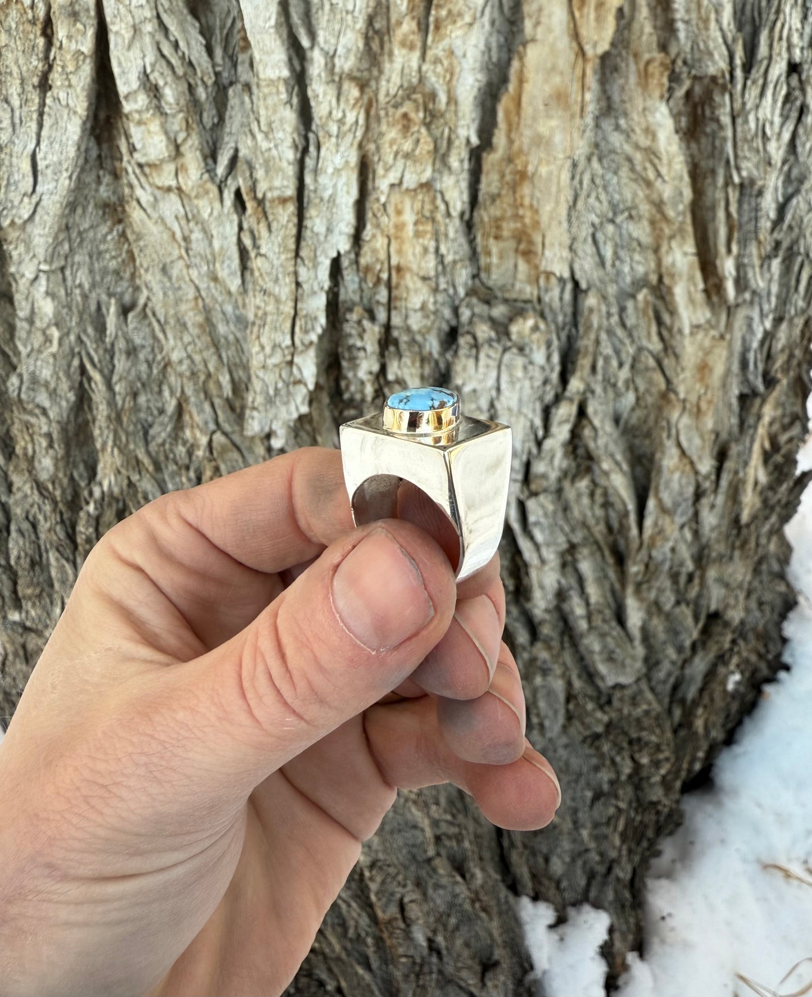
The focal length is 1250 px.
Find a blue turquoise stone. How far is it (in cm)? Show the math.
Pixel: (421, 399)
Endpoints: (386, 401), (456, 397)
Apparent size = sqrt((456 - 386)^2 + (401 - 397)^2) = 70 px
Actual size: about 1.2 cm
Distance = focal length * actual size / apparent size = 1250 * 1.2 / 70 = 21.4 cm
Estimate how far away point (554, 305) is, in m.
0.304
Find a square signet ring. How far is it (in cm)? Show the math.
Pixel: (432, 467)
Endpoints: (355, 420), (504, 511)
Apparent size = sqrt((504 - 355)^2 + (511 - 420)^2) = 175 px
Actual size: about 3.0 cm
Distance = focal length * actual size / apparent size = 1250 * 3.0 / 175 = 21.4 cm
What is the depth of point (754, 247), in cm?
31.2
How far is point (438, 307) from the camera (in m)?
0.304
